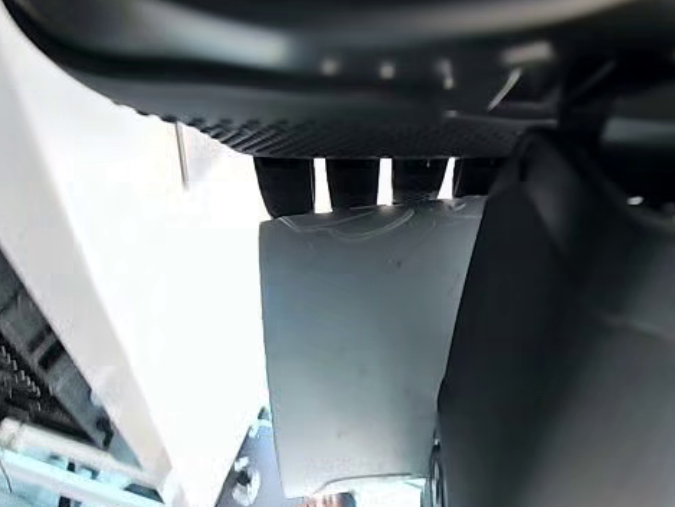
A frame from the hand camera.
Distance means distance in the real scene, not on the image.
(1) Calculate the distance from the spot at <667, 41> to the spot at <341, 32>.
Solution: 0.03m
(2) depth from camera for the spot at <397, 330>
Solution: 0.09m
(3) Tell me the distance between the camera and the spot at <341, 32>.
Solution: 0.04m
(4) How much distance separates the camera from the spot at <435, 141>?
Solution: 0.07m
(5) How far apart are the spot at <399, 102> and the spot at <397, 330> in real space, point to point?
Solution: 0.05m
(6) distance from camera to the spot at <399, 102>?
Solution: 0.05m
(7) Estimate the distance from the camera to the spot at <482, 385>.
Solution: 0.06m
(8) Quick check: how far is the spot at <435, 141> from the spot at <482, 385>?
Solution: 0.04m
